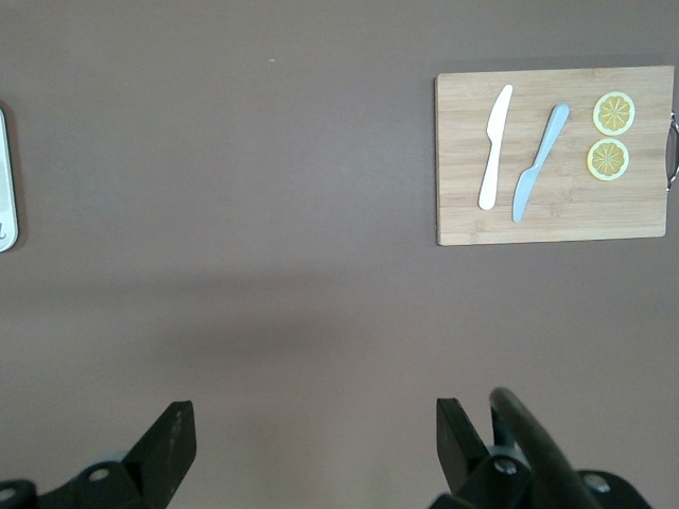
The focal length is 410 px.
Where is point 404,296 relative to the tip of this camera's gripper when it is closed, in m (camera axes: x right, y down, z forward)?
(0.103, 0.000, 0.443)

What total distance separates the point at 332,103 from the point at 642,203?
46.6cm

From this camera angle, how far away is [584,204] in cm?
58.3

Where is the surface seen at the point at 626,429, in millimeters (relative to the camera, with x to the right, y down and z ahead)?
(442, 270, 632)

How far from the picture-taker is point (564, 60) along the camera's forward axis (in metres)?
0.570

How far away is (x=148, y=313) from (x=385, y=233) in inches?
14.59

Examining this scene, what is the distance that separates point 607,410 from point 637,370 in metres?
0.077

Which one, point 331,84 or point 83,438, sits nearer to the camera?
point 331,84

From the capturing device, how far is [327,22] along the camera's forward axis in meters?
0.565

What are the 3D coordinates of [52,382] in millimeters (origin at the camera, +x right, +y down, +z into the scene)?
(-440, 192, 617)

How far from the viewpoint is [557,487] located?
9.2 centimetres

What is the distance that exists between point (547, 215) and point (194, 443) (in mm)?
568

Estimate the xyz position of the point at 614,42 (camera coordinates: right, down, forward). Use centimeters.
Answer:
(38.0, -29.8, 56.8)

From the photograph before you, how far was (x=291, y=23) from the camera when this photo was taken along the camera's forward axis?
1.852 ft

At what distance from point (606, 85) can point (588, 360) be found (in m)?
0.399

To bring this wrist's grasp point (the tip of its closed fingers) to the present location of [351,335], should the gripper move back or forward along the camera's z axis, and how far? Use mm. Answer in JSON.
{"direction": "forward", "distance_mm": 449}

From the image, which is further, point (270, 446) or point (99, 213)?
point (270, 446)

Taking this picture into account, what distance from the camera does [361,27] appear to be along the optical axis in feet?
1.855

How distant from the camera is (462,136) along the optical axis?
0.569m

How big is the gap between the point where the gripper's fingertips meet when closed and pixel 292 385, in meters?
0.481

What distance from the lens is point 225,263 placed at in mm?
600

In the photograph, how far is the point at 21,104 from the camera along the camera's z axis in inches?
22.56

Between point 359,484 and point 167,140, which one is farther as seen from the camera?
point 359,484

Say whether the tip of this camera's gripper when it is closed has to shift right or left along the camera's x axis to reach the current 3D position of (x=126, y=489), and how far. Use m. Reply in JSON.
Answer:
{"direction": "left", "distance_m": 0.041}

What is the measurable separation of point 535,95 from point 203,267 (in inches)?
20.83
